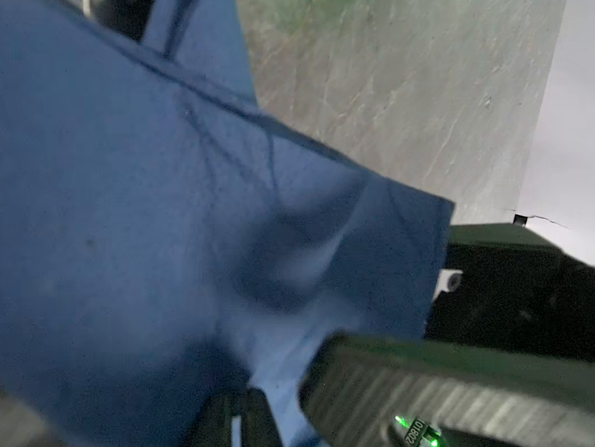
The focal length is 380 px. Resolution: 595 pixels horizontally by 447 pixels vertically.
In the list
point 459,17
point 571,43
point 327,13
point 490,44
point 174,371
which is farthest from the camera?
point 571,43

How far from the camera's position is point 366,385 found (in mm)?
74

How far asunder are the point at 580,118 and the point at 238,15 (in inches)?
18.46

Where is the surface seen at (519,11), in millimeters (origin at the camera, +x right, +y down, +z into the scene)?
(130, -120, 251)

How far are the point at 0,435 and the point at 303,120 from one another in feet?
0.311

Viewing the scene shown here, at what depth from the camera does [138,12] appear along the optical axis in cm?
6.1

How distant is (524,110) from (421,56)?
0.766 ft

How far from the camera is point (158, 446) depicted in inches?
3.25

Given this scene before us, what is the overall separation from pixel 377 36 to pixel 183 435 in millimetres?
120

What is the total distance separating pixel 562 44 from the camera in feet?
1.301

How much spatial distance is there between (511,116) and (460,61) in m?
0.150

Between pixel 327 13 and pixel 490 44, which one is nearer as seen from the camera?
pixel 327 13

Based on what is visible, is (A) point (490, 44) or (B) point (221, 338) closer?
(B) point (221, 338)

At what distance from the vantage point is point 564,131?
45.6cm

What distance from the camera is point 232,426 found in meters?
0.089

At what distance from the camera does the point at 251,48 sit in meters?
0.085

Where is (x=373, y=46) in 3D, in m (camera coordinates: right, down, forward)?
(0.023, -0.053, 0.127)

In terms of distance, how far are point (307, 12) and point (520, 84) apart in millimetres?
270

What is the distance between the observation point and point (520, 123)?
1.155 ft

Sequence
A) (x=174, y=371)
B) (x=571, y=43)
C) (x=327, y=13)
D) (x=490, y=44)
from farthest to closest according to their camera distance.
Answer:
1. (x=571, y=43)
2. (x=490, y=44)
3. (x=327, y=13)
4. (x=174, y=371)

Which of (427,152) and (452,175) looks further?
(452,175)

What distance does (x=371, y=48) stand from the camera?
0.414ft

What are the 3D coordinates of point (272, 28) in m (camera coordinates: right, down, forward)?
(-0.006, -0.043, 0.088)
